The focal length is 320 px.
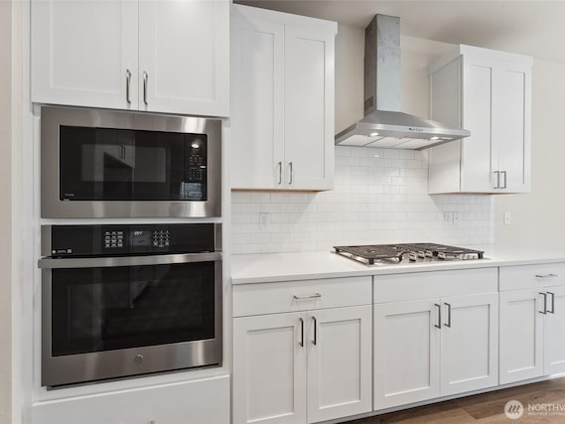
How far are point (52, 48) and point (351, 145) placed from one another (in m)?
1.87

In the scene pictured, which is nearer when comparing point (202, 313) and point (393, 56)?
point (202, 313)

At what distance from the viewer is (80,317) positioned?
137 centimetres

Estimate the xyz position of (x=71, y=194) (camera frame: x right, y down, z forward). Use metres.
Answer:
(-0.88, -0.07, 1.34)

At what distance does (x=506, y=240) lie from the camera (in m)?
2.92

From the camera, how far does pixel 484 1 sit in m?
2.18

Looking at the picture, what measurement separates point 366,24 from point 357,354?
2.29m

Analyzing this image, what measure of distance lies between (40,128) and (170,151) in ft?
1.68

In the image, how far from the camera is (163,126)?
144cm

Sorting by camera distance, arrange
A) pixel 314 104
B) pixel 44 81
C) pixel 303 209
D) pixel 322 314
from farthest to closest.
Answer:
pixel 303 209, pixel 314 104, pixel 322 314, pixel 44 81

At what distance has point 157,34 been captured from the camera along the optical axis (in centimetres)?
143

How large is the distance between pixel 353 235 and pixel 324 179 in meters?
0.67

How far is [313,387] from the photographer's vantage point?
166 cm

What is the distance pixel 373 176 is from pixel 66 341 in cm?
218

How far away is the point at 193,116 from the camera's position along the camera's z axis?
150 centimetres

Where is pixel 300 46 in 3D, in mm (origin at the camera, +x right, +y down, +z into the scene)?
(109, -1013, 1972)

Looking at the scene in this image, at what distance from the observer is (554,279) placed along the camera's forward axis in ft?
7.09

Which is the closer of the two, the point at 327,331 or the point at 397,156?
the point at 327,331

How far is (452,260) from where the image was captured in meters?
1.96

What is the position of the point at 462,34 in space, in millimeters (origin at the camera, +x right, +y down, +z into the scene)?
(1424, -1409, 2579)

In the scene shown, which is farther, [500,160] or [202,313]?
[500,160]

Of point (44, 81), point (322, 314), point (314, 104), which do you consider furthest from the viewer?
point (314, 104)

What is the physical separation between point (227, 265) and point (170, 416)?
715mm
